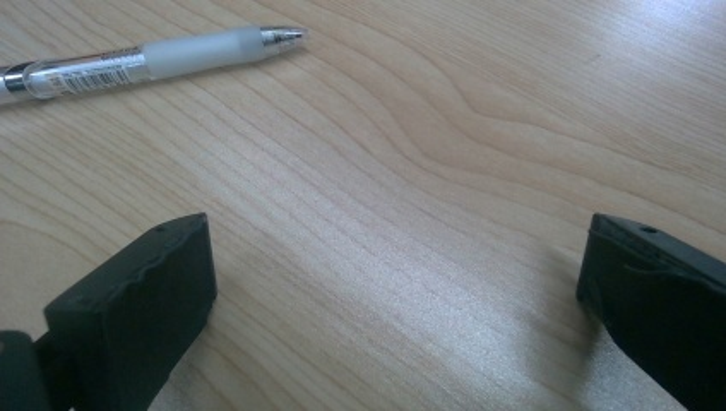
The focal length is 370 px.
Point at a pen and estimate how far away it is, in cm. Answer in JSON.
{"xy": [47, 79], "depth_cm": 11.8}
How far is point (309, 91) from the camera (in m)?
0.127
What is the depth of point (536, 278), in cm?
9.8
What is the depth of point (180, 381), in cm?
8.7
